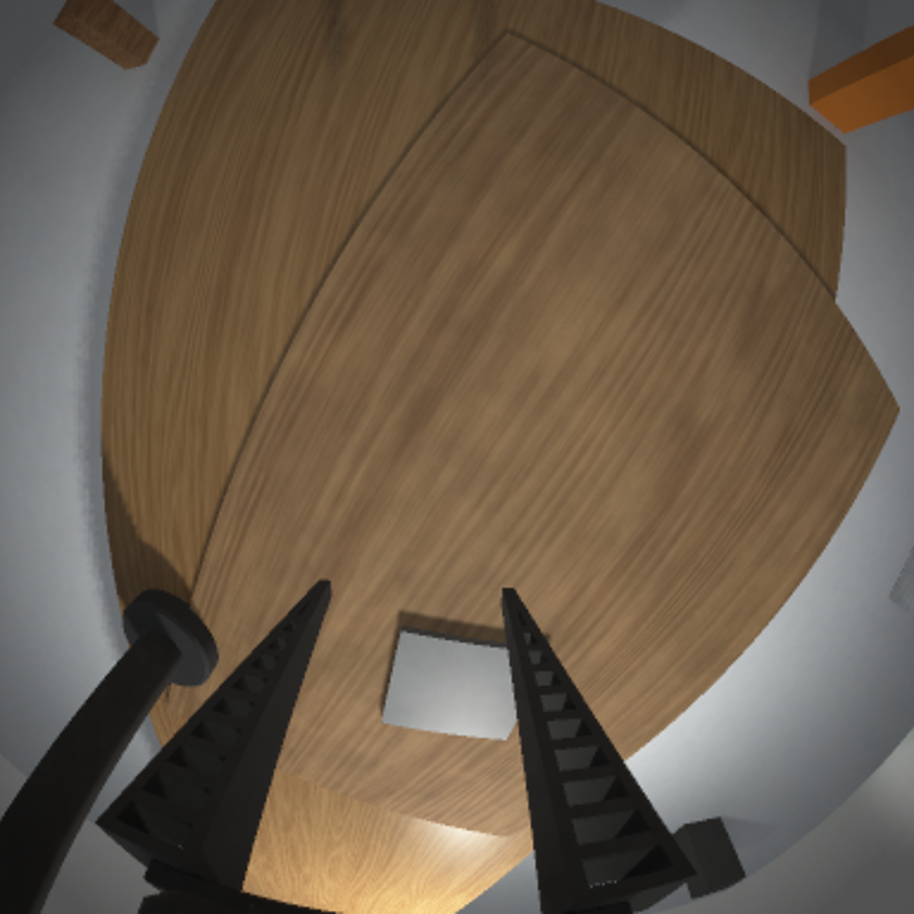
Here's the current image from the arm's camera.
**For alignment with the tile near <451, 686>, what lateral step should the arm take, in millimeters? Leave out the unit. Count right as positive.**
+13

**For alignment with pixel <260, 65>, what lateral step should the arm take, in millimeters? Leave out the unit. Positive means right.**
-108

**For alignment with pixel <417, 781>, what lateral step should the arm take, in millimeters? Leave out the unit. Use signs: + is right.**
-20

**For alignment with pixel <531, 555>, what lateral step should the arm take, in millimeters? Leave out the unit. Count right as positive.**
+64

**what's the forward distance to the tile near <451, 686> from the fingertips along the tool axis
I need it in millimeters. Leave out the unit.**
86

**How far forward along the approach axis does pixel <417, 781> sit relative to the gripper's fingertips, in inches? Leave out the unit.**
3.6

